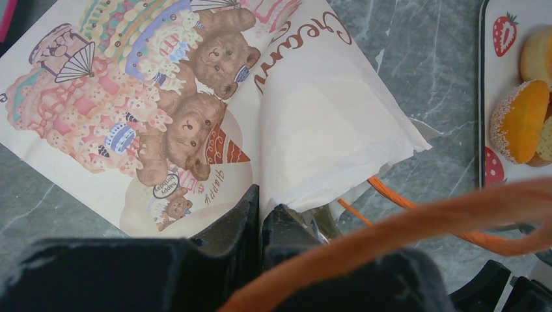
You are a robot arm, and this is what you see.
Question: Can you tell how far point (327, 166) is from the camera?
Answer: Somewhere near 13.7 cm.

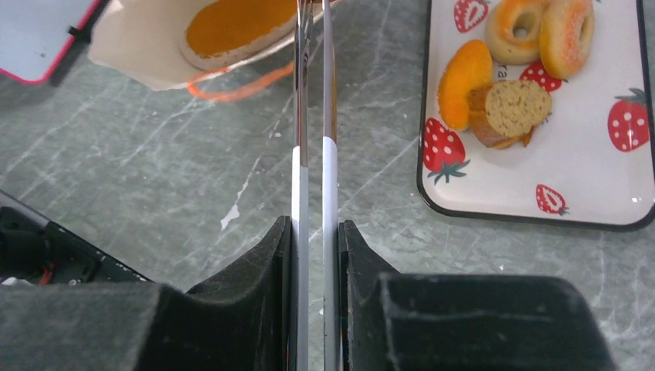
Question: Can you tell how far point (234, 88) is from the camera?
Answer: Somewhere near 50.3 cm.

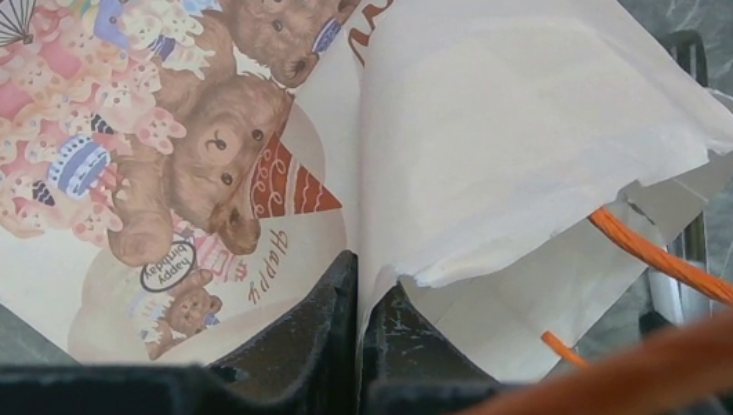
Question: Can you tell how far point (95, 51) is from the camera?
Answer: Somewhere near 28.2 cm.

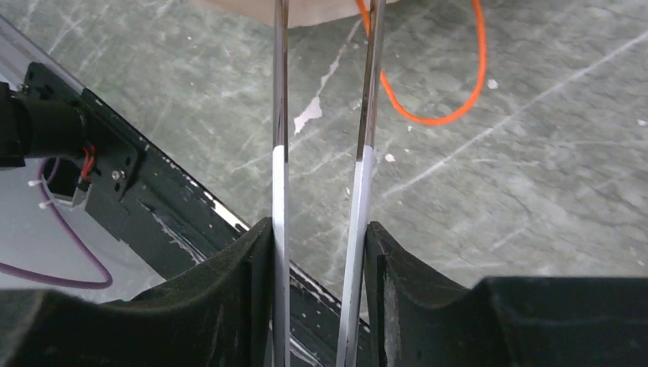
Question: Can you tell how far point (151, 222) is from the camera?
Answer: Somewhere near 40.6 cm.

